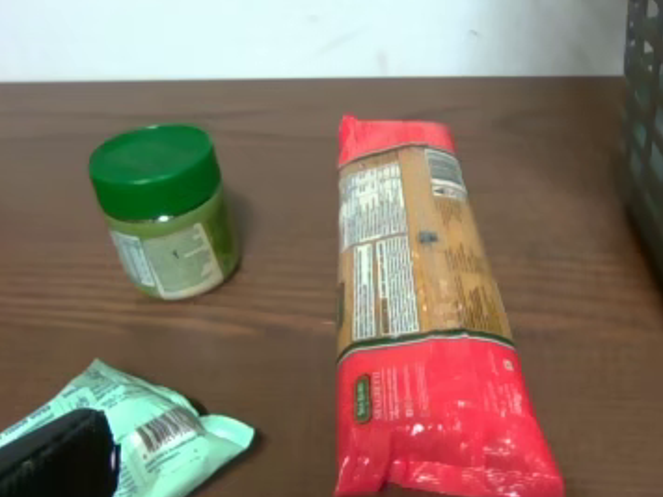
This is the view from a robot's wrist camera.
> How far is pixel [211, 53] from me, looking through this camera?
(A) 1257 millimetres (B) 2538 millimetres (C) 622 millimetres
C
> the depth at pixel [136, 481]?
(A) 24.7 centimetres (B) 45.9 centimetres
A
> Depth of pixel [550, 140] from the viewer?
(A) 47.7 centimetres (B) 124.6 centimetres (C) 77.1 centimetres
A
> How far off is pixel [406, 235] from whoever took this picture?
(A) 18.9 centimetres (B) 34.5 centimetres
B
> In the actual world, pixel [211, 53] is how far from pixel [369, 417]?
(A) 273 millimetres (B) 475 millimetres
B
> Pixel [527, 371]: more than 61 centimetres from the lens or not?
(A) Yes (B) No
B
